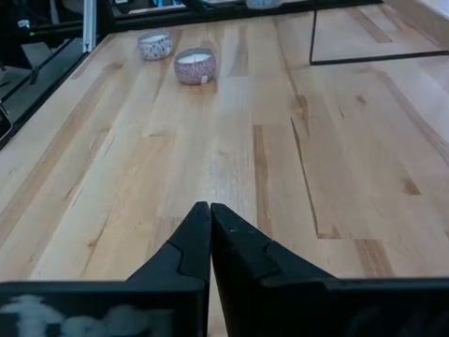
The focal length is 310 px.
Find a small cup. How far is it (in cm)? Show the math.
Pixel: (155, 40)
Endpoints: (138, 45), (170, 45)
Apparent size = 170 - 138 = 32 px
Physical size ~ 5.6 cm
Distance = focal length * physical size / apparent size = 310 * 5.6 / 32 = 54.2 cm
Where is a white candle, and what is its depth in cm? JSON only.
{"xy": [199, 56], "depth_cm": 44.6}
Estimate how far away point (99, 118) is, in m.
0.419
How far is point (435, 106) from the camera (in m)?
0.330
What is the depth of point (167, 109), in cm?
40.9
